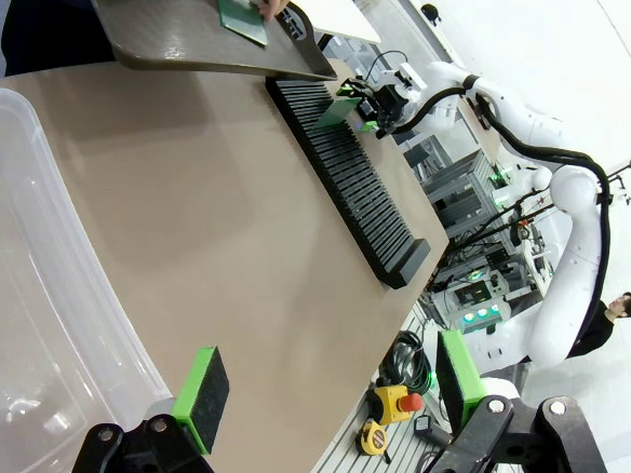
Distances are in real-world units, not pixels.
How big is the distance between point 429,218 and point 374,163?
24.0 cm

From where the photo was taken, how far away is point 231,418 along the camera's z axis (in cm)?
39.3

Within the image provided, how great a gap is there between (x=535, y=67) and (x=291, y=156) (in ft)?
12.060

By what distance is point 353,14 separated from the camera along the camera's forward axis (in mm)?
1330

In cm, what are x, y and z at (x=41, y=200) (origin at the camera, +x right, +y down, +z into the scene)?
(-22.9, -3.0, 27.1)

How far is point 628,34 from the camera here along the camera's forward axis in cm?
258.5

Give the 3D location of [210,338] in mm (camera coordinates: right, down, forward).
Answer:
(-118, 114, 417)

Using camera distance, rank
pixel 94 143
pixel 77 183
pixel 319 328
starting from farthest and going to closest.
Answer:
pixel 319 328 > pixel 94 143 > pixel 77 183

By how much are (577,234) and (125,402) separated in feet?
2.793

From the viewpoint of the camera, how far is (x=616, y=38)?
2661 millimetres

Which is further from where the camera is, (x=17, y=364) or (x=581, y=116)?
(x=581, y=116)

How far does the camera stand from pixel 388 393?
2.474 ft

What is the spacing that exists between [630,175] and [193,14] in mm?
4280

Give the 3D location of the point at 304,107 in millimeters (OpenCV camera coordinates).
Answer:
(-22, -247, 722)

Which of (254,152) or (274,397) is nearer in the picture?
(274,397)

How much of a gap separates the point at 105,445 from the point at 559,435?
0.116 meters

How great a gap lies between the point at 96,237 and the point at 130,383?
0.530 ft

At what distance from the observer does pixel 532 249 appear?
246.6 centimetres

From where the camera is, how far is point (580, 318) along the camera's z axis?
69.9 cm

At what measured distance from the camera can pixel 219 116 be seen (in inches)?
22.56

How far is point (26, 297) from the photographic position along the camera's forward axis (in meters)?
0.284

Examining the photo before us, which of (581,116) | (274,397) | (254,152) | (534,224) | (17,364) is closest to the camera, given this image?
(17,364)

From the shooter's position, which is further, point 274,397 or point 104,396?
point 274,397
